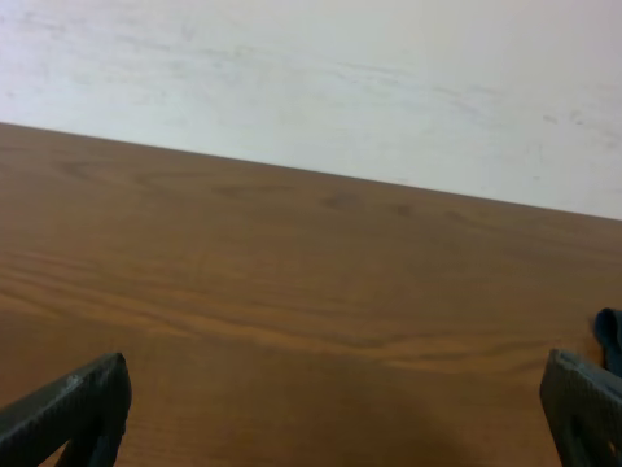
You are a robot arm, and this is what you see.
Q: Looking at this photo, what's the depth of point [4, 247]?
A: About 382 mm
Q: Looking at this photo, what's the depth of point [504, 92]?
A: About 531 mm
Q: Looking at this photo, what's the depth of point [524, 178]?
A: About 587 mm
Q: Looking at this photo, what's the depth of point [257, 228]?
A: About 459 mm
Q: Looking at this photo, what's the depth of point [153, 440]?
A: About 249 mm
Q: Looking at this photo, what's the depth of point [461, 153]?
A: About 578 mm
